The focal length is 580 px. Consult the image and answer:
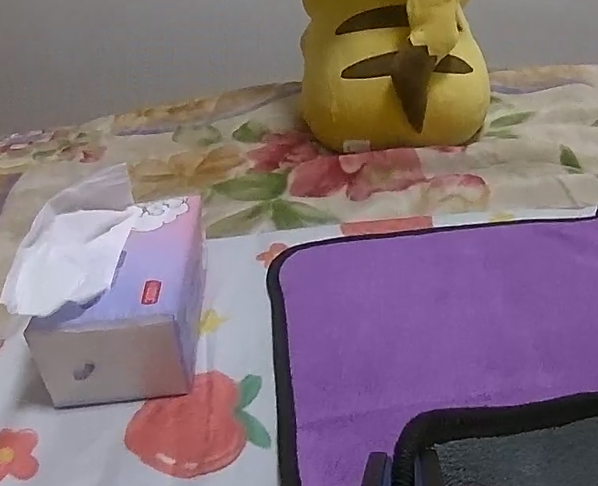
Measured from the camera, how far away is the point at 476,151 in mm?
644

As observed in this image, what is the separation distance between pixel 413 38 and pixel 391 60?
3.8 cm

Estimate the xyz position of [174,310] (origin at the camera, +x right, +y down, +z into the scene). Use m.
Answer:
(-0.067, 0.034, 0.302)

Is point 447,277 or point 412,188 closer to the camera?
point 447,277

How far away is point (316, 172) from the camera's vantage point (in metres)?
0.620

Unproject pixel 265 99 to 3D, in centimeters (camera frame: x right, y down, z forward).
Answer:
(-5.7, -22.4, 89.0)

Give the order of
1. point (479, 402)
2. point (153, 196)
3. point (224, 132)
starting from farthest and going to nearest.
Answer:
point (224, 132) > point (153, 196) > point (479, 402)

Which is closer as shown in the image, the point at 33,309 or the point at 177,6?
the point at 33,309

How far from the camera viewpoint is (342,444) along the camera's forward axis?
27.2cm

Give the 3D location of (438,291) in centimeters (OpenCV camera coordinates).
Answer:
(9.3, 3.2, 38.1)

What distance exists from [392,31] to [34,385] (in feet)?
1.701

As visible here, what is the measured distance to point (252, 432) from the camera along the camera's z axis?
0.289m

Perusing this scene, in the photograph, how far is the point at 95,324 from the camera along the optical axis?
0.975 ft

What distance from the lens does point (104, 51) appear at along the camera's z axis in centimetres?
156.9

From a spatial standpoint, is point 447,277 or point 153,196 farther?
point 153,196

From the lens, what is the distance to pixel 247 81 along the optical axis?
5.402 feet

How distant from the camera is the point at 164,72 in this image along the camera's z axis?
1.619 metres

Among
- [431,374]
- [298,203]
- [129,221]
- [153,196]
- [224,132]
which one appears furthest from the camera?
[224,132]

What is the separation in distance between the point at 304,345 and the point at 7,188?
52.4 centimetres

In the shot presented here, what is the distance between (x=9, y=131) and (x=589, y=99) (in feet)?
5.227

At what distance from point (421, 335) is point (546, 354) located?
77mm

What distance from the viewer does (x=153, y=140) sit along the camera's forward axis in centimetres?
81.5

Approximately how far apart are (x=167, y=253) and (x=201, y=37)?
1.382 metres
